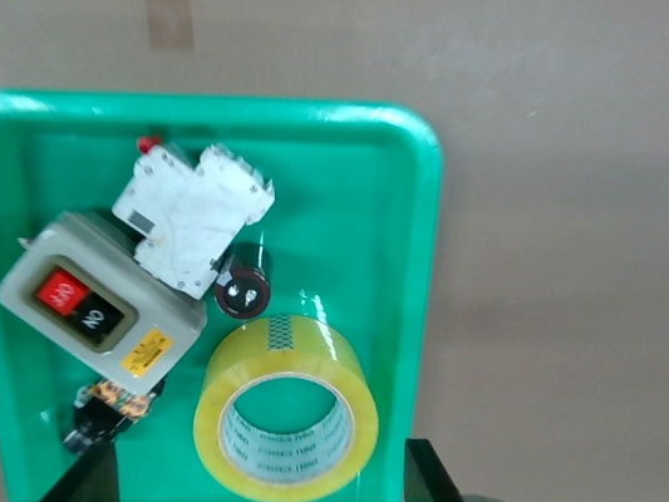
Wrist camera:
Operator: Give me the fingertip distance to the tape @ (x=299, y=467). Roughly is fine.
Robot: 17 cm
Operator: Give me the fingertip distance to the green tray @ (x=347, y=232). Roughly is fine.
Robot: 17 cm
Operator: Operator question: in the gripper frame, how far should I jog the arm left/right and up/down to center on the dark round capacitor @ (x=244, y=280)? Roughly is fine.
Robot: 2 cm to the left; 5 cm up
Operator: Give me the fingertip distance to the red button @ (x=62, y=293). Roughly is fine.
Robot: 15 cm
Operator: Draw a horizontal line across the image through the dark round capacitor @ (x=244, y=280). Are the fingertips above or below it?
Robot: below
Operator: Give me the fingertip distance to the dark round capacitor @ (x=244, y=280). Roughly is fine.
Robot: 11 cm
